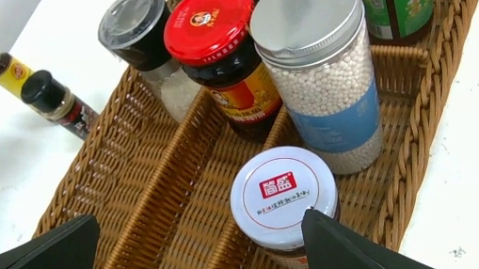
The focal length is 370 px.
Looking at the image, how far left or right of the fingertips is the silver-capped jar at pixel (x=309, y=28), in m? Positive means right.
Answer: +0.054
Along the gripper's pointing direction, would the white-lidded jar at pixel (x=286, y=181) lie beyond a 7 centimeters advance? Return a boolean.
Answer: false
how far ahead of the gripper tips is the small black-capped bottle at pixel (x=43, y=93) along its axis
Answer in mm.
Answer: 223
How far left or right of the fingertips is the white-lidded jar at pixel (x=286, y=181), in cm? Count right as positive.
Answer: +4.9
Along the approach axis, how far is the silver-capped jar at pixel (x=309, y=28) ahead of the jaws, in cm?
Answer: 9.2
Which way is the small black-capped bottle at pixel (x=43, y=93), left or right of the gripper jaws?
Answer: left
